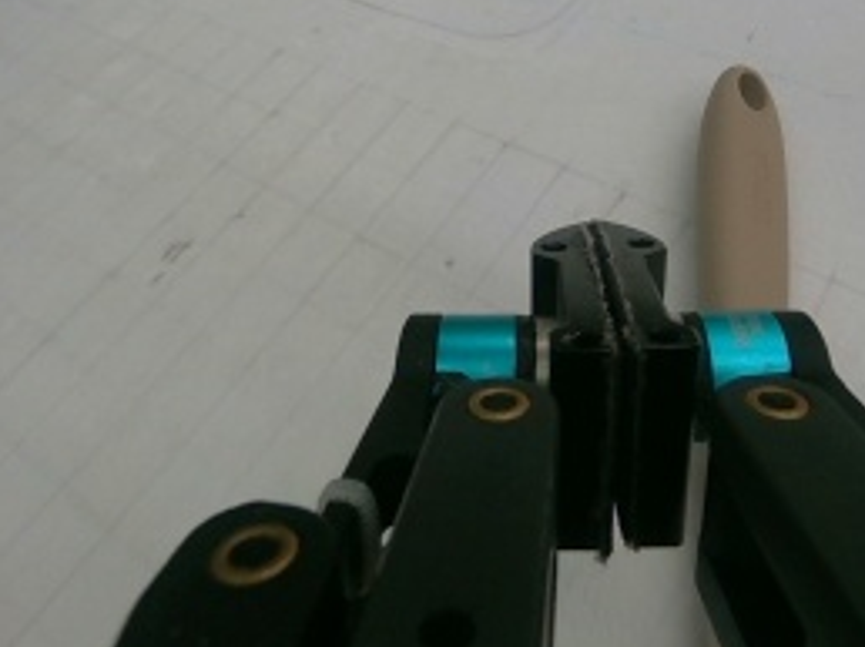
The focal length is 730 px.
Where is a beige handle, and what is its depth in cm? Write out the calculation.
Pixel: (739, 135)
Edge pixels: (699, 187), (786, 187)
Span in pixels = 786 - 699 = 87 px
Physical span ≈ 2.2 cm
Depth = focal length * physical span / span in pixels = 730 * 2.2 / 87 = 18.5 cm
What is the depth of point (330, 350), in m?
0.189
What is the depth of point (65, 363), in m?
0.198
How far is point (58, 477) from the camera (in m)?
0.180
